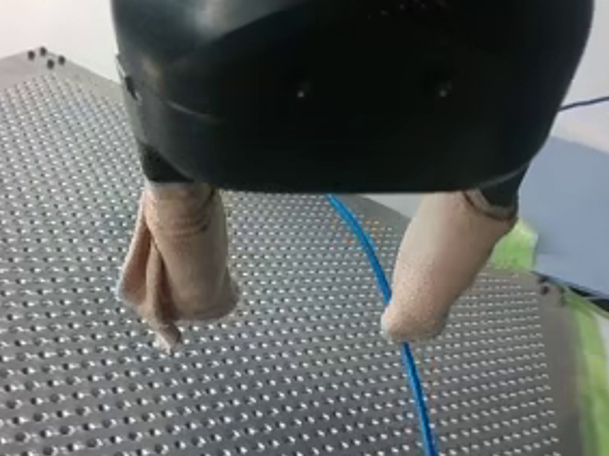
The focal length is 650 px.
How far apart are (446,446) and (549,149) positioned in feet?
2.673

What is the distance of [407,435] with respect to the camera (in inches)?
21.32

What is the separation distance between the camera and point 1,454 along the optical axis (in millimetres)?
392

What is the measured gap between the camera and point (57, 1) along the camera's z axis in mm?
1382

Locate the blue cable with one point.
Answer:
(360,237)

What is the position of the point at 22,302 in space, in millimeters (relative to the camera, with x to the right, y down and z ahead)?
(-223, 59, 508)

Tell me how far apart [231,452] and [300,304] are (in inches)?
8.28

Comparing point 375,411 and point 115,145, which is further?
point 115,145

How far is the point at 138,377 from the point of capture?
48.6cm

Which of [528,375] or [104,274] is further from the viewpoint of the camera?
[528,375]

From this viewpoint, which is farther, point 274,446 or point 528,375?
point 528,375

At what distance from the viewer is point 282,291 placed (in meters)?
0.653

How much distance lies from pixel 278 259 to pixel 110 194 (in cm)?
19.1

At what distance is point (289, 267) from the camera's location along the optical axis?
697 mm

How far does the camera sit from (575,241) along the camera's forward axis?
98.7 centimetres

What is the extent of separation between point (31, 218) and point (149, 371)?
0.690 ft

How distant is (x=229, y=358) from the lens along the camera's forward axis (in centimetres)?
54.1

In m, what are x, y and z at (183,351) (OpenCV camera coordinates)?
(-0.099, 0.101, 0.528)
